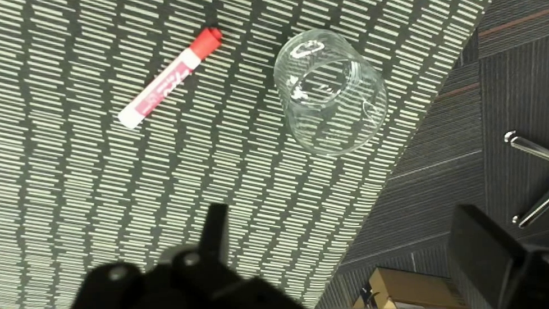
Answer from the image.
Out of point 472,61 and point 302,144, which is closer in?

Point 302,144.

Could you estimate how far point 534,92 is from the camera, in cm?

112.1 cm.

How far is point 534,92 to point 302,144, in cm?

96.7 cm.

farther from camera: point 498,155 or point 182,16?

Point 498,155.

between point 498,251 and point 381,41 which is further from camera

Point 381,41.

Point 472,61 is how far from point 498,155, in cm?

33.0 cm.

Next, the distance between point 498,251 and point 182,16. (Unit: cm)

30.5 cm.

